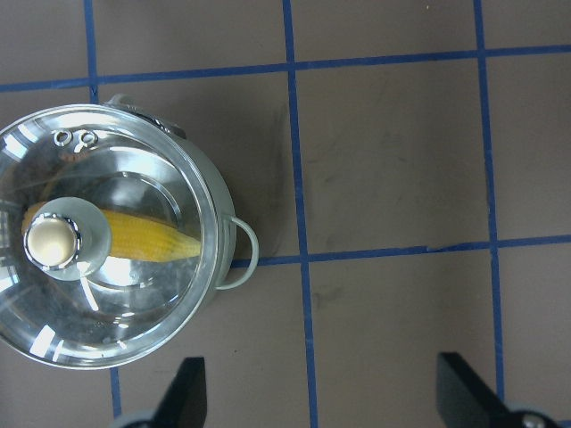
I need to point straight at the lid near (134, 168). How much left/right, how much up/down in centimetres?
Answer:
Left by 16.0 cm, up by 8.0 cm.
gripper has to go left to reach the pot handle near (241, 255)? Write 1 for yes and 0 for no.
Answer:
1
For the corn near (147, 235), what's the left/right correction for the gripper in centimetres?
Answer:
Left by 14.5 cm.
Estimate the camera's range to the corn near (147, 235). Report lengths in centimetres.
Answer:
~38.8 cm.
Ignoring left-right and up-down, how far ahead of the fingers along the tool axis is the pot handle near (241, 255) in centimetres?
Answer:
~34.0 cm.
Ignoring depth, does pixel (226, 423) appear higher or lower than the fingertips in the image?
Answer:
Lower.
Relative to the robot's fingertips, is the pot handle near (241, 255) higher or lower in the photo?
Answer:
Higher.
